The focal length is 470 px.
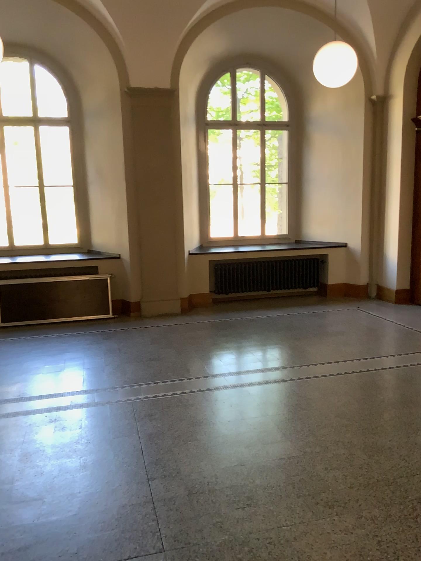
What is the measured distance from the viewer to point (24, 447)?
10.5 ft

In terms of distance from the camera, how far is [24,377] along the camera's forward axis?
4.48m

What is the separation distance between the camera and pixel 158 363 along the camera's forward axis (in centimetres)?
487

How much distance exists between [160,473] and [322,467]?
3.28ft

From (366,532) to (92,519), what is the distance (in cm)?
140

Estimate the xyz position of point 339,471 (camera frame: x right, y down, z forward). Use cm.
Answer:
(79, 119, 283)

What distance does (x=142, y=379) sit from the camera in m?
4.44

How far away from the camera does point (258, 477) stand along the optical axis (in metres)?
2.78

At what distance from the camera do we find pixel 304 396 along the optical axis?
154 inches

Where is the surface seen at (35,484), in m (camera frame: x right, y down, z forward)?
(-1.04, 1.25, 2.78)

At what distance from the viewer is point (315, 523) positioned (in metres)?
2.38

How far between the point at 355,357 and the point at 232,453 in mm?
2266

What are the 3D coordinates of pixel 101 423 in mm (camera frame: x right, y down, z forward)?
(-824, 1127, 3539)

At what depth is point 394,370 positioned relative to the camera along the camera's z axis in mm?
4418

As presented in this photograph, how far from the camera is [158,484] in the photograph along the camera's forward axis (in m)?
2.74
